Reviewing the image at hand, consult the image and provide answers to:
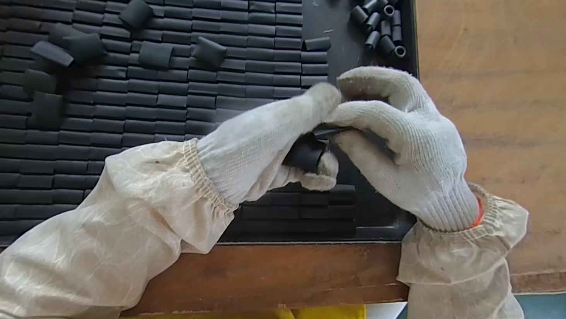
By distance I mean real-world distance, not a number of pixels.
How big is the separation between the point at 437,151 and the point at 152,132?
270 mm

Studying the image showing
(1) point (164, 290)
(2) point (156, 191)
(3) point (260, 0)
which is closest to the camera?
(2) point (156, 191)

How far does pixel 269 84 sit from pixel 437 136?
17.6cm

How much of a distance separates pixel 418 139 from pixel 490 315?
19.2 centimetres

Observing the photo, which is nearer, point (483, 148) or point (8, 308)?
point (8, 308)

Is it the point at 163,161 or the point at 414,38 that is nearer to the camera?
the point at 163,161

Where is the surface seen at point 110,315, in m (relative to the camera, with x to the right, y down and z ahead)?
(-0.167, 0.151, 0.234)

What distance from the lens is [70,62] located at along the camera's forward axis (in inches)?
9.70

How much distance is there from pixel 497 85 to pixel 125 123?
0.465 meters

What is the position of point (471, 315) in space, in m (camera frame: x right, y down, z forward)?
(0.181, 0.149, 0.232)

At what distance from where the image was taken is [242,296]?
0.880ft

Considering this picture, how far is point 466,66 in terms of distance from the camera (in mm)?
321

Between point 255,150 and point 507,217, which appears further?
point 507,217

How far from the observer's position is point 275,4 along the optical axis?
290 millimetres

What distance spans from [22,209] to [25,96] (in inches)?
4.53

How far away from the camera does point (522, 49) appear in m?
0.335

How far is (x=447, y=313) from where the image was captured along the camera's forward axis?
24.1 centimetres

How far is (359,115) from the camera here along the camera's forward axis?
189mm

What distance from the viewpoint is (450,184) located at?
7.36 inches

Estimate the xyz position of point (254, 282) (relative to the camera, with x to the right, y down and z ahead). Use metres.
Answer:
(-0.031, 0.136, 0.267)

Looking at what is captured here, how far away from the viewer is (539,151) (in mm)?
313

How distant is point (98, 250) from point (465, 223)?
29.2 centimetres

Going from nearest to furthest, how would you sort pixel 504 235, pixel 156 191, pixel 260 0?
1. pixel 156 191
2. pixel 504 235
3. pixel 260 0
